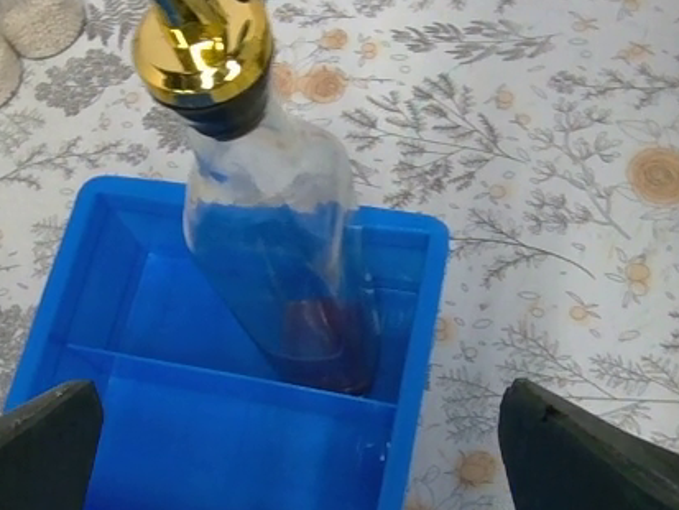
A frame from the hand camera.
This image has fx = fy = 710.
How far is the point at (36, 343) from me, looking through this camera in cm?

34.6

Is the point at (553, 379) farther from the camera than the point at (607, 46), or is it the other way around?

point at (607, 46)

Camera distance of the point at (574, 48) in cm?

48.4

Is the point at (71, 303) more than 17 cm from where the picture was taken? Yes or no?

yes

